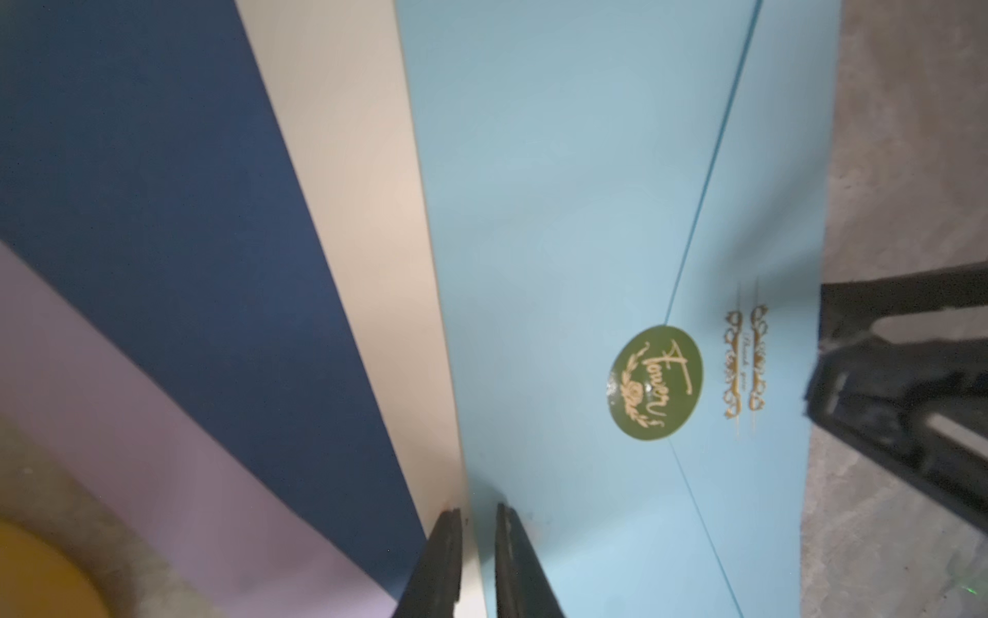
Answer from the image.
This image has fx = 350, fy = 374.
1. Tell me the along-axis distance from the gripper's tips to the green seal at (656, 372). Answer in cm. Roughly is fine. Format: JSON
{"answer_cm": 2}
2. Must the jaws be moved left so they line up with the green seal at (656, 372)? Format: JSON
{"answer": false}
